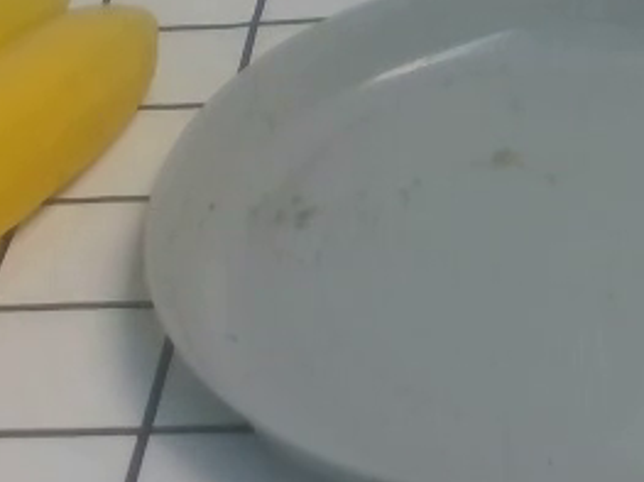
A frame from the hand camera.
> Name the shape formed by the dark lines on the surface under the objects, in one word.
Quadrilaterals
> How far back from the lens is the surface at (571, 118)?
15.1 inches
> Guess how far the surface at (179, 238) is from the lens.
13.9 inches
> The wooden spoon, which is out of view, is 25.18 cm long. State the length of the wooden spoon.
25.18 cm
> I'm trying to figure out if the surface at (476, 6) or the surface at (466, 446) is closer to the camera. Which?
the surface at (466, 446)
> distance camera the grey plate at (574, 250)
13.6 inches
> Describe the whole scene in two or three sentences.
A pale grey dish with a rounded rim and some small dark smudges fills most of the view. To its left are smooth yellow objects that look like bananas, partly cut off by the edge of the photo. Everything rests on a white surface marked with a grid of dark lines.
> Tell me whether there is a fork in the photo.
No, there's no fork.
